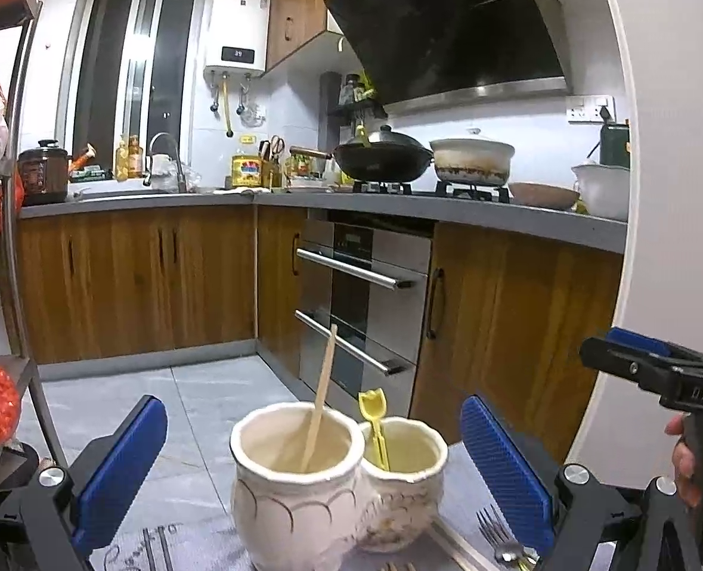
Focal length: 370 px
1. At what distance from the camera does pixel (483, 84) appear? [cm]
108.8cm, roughly.
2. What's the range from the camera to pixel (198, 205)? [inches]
Looks like 57.3in.
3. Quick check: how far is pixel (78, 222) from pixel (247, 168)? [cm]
I'd say 91.7cm.
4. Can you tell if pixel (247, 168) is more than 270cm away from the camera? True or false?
False
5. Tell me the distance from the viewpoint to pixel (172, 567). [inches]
About 7.9in from the camera.
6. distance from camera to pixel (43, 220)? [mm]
1067mm, roughly.
